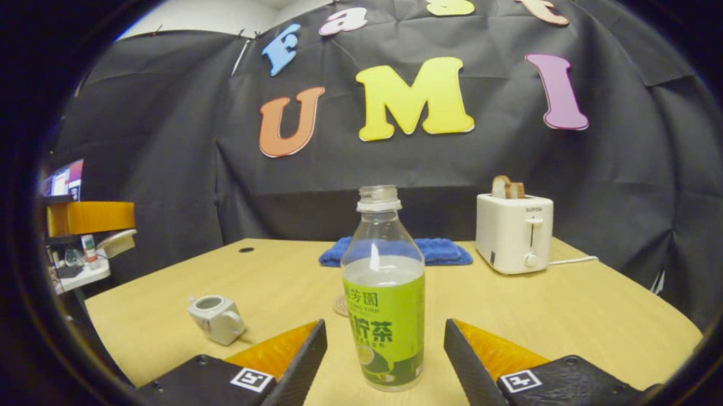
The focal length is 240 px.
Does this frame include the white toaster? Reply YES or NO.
YES
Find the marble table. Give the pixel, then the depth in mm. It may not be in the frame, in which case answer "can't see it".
can't see it
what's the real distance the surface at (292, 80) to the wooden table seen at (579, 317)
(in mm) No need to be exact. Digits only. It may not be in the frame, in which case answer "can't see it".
1241
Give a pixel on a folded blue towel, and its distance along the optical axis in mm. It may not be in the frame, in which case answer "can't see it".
(442, 251), 511 millimeters
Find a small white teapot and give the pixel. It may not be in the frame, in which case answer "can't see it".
(217, 317)
